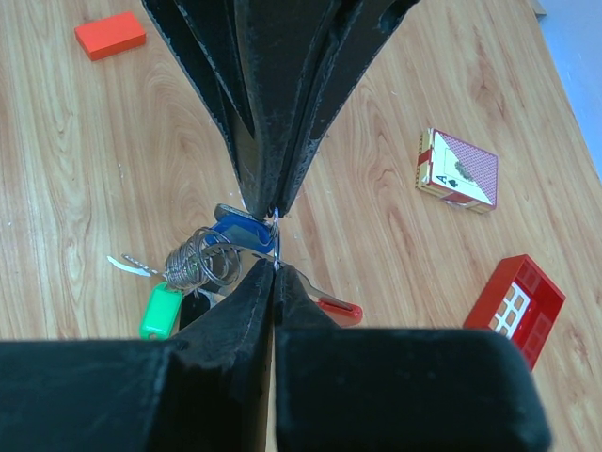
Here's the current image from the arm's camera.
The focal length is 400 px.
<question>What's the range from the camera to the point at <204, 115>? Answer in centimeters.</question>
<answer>35.5 cm</answer>
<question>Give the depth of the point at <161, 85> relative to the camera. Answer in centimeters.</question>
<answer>34.6 cm</answer>
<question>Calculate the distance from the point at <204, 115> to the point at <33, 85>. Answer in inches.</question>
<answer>5.2 in</answer>
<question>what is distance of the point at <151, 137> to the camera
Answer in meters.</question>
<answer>0.332 m</answer>
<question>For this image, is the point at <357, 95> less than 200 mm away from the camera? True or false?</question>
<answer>false</answer>
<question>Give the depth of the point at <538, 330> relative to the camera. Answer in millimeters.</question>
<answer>420 mm</answer>
